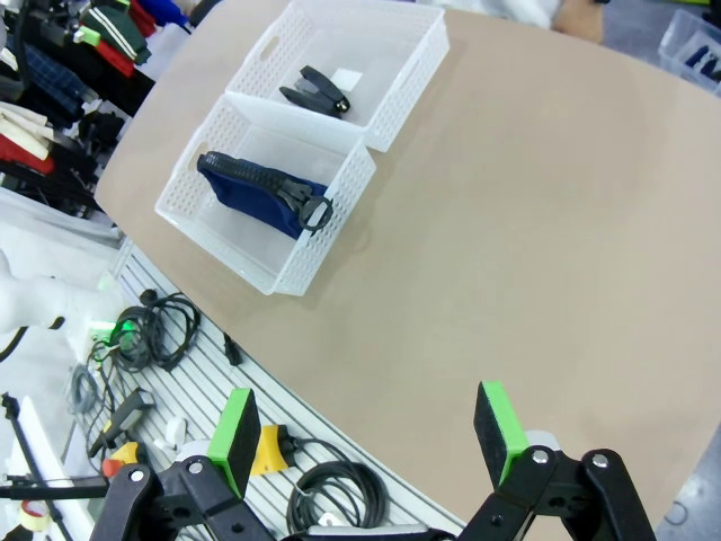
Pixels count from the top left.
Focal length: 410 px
[request] Report the depth value at the stapler near (317, 89). Give it in mm.
[reply] Roughly 586 millimetres.
[request] Camera distance of the pouch near (254, 186) in mm?
[reply] Roughly 472 millimetres.
[request] How far is the spot at pixel (429, 325) from me, looking through this camera in mm?
[reply] Roughly 440 millimetres.
[request] How far from the camera would you say the spot at pixel (96, 458) is in mm?
[reply] Roughly 781 millimetres.
[request] Which of the spot at pixel (661, 407) and the spot at pixel (193, 292) is the camera farther from?
[reply] The spot at pixel (193, 292).
[request] Now determine: the spot at pixel (213, 69) or the spot at pixel (354, 329), which is farther from the camera?
[reply] The spot at pixel (213, 69).
[request] Give the depth of the spot at pixel (408, 283) relative to the camera. Give it in mm.
[reply] Roughly 461 millimetres.
